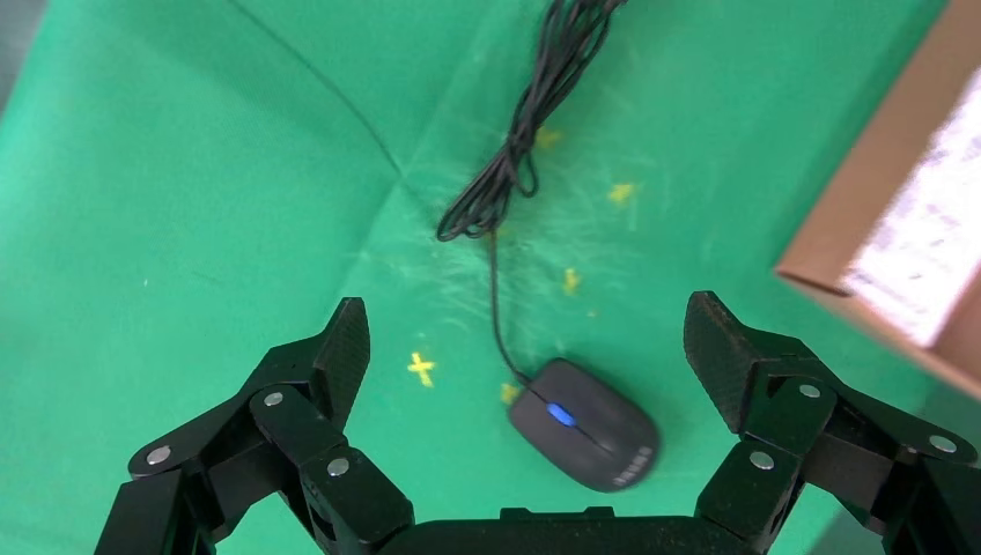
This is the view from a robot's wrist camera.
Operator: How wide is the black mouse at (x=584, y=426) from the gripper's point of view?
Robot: 61 mm
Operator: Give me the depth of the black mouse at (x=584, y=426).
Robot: 314 mm
